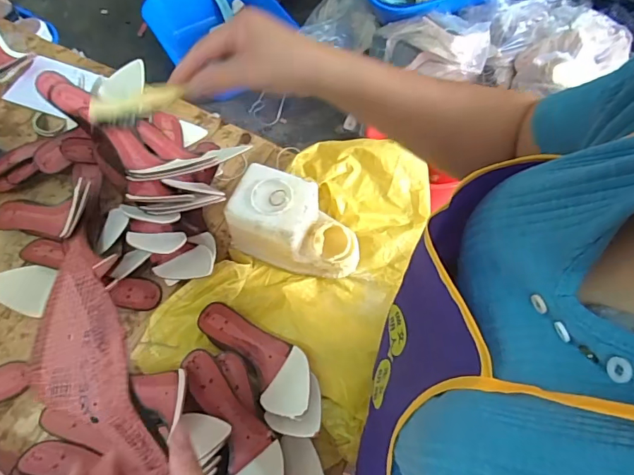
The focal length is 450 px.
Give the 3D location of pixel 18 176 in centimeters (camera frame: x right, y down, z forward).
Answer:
(-51.9, -10.5, 74.6)

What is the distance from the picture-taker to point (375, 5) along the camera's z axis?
1.598 m

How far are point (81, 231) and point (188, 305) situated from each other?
20.6 centimetres

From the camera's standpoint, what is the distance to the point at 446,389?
0.269 m

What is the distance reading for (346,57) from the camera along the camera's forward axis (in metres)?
0.383

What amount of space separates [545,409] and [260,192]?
517 mm

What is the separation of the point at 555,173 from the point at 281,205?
433 millimetres

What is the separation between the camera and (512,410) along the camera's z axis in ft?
0.712

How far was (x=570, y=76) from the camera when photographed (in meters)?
1.596

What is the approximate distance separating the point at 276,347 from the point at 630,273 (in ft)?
1.569

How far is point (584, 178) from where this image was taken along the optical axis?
0.806 feet

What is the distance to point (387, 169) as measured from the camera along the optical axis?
0.802 meters

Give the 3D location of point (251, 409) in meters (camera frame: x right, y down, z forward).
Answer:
(-0.086, 0.221, 0.581)

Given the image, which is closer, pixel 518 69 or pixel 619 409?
pixel 619 409

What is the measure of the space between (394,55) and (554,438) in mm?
1619

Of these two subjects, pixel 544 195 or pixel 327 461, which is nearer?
pixel 544 195

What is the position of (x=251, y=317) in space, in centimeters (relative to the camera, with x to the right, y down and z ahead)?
(-10.1, 12.0, 67.6)

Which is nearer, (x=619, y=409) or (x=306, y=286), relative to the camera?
(x=619, y=409)

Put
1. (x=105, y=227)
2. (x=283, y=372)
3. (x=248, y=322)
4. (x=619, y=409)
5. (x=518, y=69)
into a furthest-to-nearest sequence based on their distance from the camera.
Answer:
1. (x=518, y=69)
2. (x=105, y=227)
3. (x=248, y=322)
4. (x=283, y=372)
5. (x=619, y=409)

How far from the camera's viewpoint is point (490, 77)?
1674 millimetres

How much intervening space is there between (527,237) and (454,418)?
107 millimetres

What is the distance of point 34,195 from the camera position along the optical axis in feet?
2.512

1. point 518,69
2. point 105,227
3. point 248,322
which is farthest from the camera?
point 518,69
